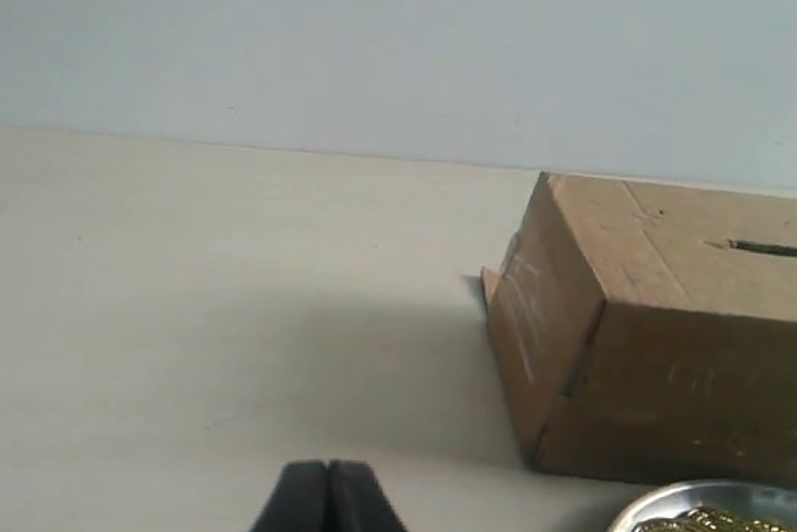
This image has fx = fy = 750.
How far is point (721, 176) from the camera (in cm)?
71.5
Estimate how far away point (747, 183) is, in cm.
72.0
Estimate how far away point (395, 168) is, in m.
0.656
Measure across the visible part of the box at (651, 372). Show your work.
Actual span ≈ 16.1 cm
Edge pixels: (647, 482), (660, 185)
Span in the image = √((660 − 647)² + (482 − 185)²) = 297 px
